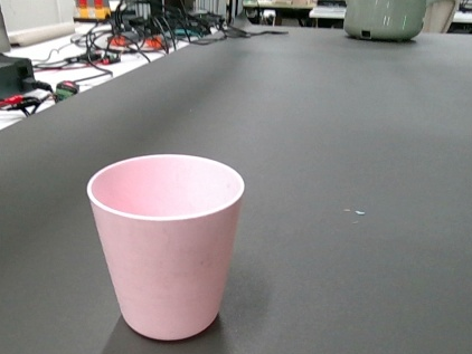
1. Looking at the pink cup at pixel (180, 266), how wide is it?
2.5 inches
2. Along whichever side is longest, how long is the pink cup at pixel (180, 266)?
4.0 inches
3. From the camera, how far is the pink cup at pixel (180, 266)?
7.9 inches
